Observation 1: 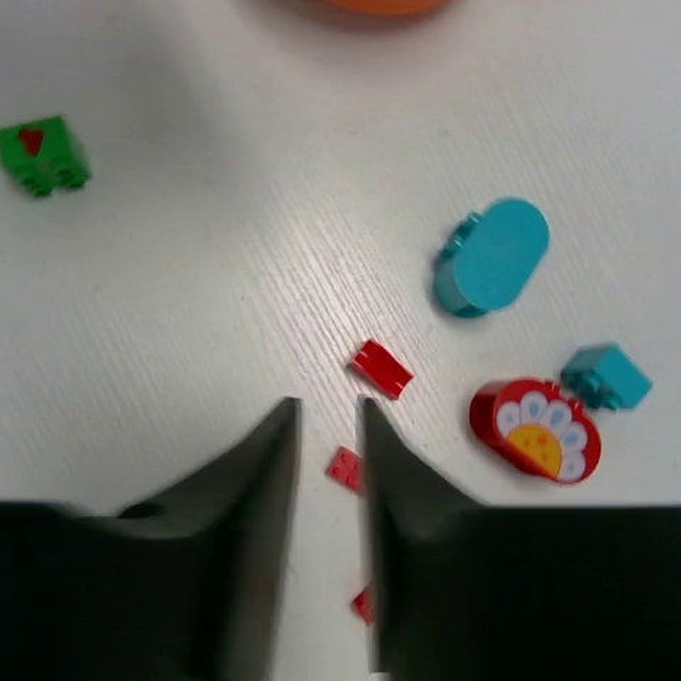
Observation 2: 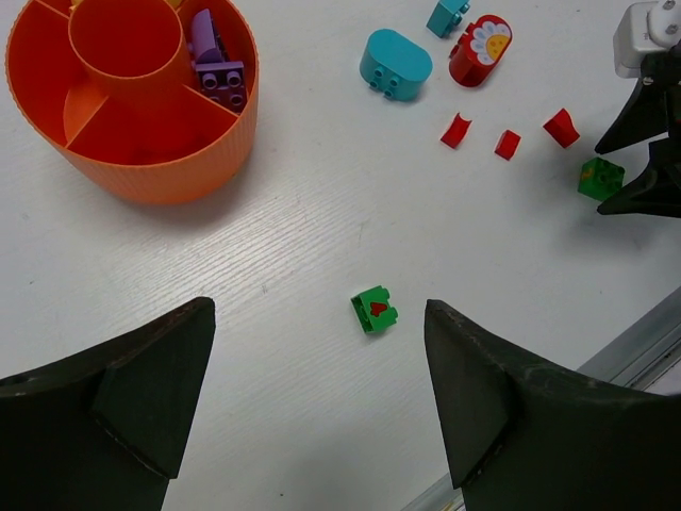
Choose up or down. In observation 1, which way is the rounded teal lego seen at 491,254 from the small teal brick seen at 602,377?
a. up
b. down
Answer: a
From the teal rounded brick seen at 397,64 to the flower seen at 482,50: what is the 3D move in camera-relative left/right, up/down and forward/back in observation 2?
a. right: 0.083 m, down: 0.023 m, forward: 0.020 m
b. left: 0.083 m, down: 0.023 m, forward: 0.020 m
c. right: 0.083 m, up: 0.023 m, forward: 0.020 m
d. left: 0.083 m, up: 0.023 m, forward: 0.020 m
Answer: c
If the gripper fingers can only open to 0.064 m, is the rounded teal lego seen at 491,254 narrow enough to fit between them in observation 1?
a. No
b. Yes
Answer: b
